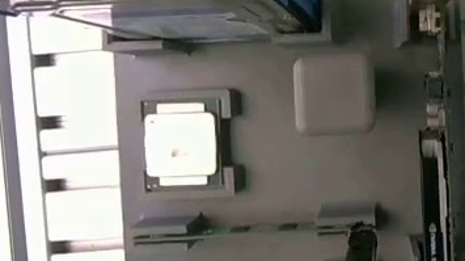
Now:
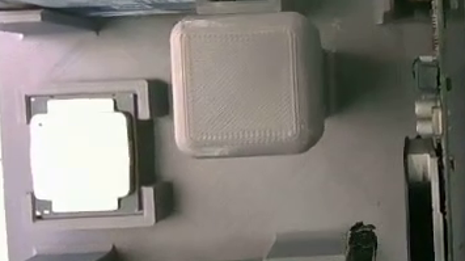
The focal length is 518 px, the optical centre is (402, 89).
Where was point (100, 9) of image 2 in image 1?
[197, 39]
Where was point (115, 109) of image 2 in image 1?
[205, 110]
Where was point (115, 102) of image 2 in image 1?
[205, 105]
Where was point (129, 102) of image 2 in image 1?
[215, 106]
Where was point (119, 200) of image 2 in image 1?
[208, 177]
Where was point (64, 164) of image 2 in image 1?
[169, 151]
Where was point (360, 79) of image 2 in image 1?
[384, 88]
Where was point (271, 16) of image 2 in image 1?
[350, 57]
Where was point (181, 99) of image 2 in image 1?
[301, 102]
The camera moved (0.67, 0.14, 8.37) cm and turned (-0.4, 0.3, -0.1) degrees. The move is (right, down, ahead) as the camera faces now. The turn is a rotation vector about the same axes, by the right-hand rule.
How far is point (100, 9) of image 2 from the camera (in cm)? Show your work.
Match in image 1: (197, 39)
Lens distortion: small
Without the rotation = (197, 39) rotated by (0.4, -0.3, 0.1) degrees = (194, 35)
Shift in x = 194 − 100 = 94 px
Pixels from centre = 194 − 402 = -208 px
Depth = (focal length × move right − pixels from centre × move ahead) / shift = (518 × 0.67 − (-208) × 8.37) / 94 = (347.06 − (-1740.96)) / 94 = 2088.02 / 94 = 22.2 cm
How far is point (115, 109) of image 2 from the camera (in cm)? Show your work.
Match in image 1: (205, 110)
Lens distortion: small
Without the rotation = (205, 110) rotated by (0.4, -0.3, 0.1) degrees = (202, 106)
Shift in x = 202 − 115 = 87 px
Pixels from centre = 202 − 402 = -200 px
Depth = (focal length × move right − pixels from centre × move ahead) / shift = (518 × 0.67 − (-200) × 8.37) / 87 = (347.06 − (-1674)) / 87 = 2021.06 / 87 = 23.2 cm
